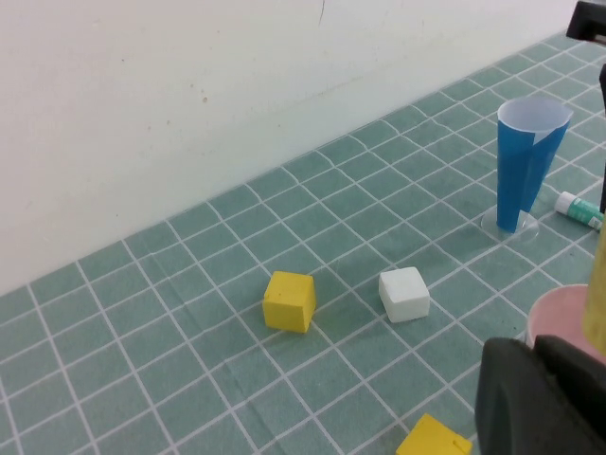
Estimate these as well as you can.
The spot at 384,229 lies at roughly 587 mm from the camera.
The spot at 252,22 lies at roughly 574 mm from the camera.
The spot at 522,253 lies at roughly 543 mm from the camera.
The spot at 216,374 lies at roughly 473 mm from the camera.
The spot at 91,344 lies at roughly 511 mm from the camera.
